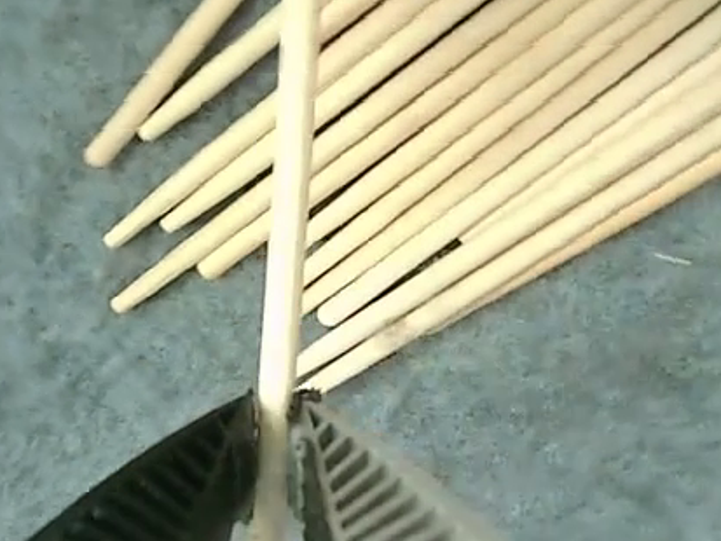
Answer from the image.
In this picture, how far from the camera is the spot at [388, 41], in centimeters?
About 15.8 cm
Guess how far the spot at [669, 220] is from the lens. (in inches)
About 7.0 in
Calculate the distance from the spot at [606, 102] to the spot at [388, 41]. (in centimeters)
About 4.6 cm
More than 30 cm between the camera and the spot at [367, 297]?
Nope
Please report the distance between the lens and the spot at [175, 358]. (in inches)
About 7.6 in
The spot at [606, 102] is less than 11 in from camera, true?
Yep
